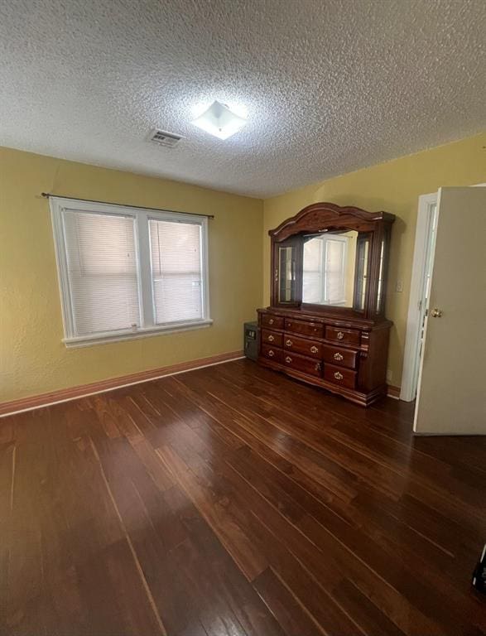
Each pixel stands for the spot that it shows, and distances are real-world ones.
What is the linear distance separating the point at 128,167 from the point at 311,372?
9.94 ft

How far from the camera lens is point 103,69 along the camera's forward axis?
1436 millimetres

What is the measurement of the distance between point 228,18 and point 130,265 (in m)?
2.43

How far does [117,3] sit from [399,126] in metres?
1.93

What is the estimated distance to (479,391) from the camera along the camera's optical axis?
2.13 m

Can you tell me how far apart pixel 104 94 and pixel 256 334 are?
9.70 ft

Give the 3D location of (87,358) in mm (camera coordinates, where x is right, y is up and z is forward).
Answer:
(-1729, -446, 2957)

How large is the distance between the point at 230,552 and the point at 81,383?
2423mm

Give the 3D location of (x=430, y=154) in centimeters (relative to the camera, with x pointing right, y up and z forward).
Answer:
(169, 148, 241)

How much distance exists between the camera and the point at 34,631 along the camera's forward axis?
100 cm

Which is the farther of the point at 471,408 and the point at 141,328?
the point at 141,328

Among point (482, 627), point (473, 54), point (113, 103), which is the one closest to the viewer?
point (482, 627)

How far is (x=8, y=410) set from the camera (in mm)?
2561

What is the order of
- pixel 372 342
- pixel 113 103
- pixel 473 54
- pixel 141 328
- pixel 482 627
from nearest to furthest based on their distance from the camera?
pixel 482 627, pixel 473 54, pixel 113 103, pixel 372 342, pixel 141 328

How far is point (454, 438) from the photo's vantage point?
85.7 inches

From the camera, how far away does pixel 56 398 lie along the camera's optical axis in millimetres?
2793

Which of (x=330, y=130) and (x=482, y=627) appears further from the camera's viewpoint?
(x=330, y=130)

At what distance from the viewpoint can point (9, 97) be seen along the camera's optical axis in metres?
1.67

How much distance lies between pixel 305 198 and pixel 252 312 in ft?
5.96

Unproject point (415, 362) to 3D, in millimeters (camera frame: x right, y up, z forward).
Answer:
(1761, -453, 2723)

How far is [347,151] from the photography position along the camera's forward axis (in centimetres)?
246

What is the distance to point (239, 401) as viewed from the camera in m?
2.79
